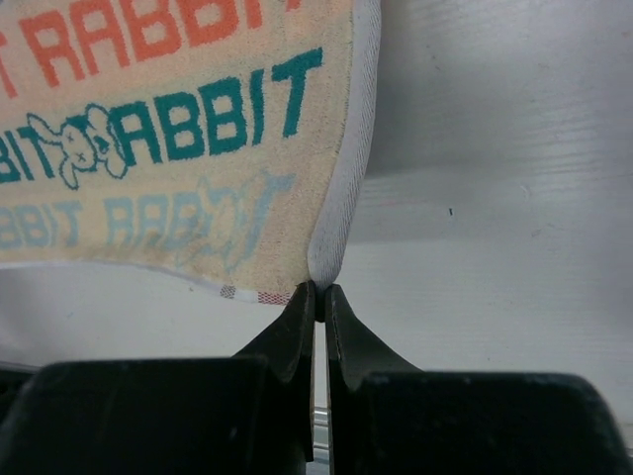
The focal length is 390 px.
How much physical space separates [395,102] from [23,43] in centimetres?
23.2

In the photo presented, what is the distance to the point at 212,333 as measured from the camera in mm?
330

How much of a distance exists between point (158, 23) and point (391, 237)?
173 mm

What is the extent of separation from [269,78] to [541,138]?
13.3 cm

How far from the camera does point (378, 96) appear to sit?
19.6 cm

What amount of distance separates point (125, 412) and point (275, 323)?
0.229 ft

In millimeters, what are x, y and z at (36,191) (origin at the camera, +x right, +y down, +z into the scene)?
(-211, -38, 281)

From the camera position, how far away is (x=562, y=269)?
0.660 feet

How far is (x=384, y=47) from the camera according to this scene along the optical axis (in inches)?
7.28

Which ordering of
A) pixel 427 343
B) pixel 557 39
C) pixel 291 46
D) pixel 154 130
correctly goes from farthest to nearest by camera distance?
pixel 427 343 > pixel 154 130 > pixel 291 46 > pixel 557 39

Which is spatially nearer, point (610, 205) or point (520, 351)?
point (610, 205)

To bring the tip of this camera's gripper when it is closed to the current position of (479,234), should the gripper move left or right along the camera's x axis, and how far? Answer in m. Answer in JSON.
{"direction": "right", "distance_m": 0.085}

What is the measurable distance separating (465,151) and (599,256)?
8.5 centimetres

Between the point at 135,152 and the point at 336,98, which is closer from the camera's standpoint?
the point at 336,98

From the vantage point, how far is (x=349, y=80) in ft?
0.589

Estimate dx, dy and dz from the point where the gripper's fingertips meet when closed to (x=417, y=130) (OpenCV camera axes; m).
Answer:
(0.049, -0.075, 0.047)

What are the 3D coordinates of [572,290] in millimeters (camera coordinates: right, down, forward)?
(131, 25, 204)

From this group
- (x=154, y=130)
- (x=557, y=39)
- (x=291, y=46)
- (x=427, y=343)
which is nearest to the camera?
(x=557, y=39)

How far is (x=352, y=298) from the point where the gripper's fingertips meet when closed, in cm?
11.3

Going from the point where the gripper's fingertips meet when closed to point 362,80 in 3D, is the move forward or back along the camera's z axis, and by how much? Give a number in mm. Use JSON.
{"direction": "forward", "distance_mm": 28}

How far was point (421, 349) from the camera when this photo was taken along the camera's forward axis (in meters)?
0.257

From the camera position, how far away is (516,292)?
21.6cm

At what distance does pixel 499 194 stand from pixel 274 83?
0.414 ft

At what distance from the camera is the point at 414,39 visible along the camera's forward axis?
7.04 inches

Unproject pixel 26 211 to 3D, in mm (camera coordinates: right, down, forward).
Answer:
(-224, -24, 288)

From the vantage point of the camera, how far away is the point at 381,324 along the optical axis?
0.260m

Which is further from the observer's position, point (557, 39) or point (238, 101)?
point (238, 101)
